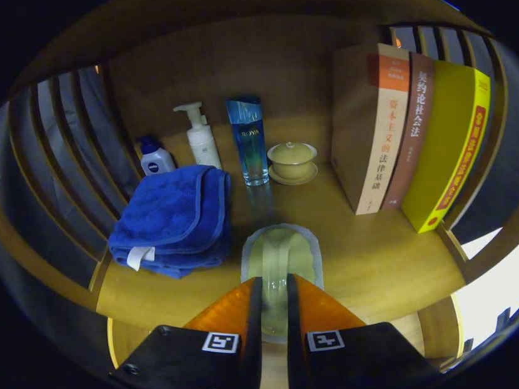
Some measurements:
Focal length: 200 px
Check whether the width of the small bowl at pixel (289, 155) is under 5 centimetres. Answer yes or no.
No
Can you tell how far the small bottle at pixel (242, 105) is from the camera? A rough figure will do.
27 centimetres
